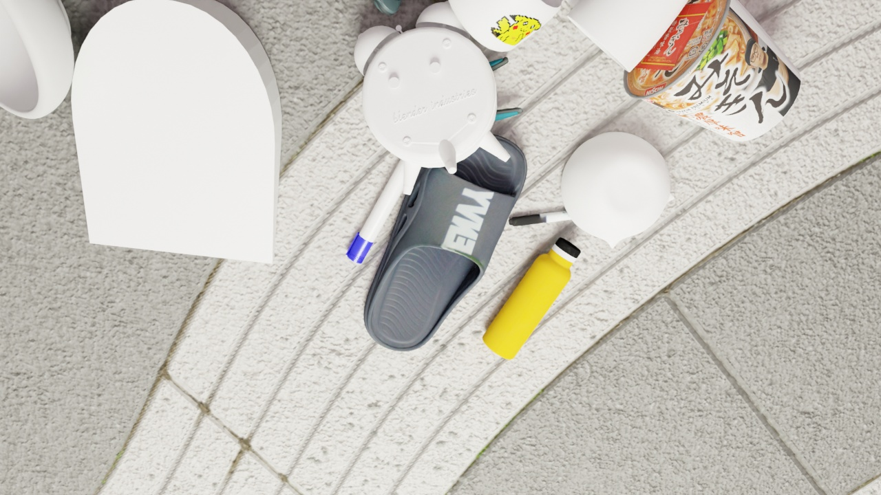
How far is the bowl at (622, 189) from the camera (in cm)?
65.2
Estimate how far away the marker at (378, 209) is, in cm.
67.0
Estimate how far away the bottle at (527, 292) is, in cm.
69.7
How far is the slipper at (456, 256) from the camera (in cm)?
65.7
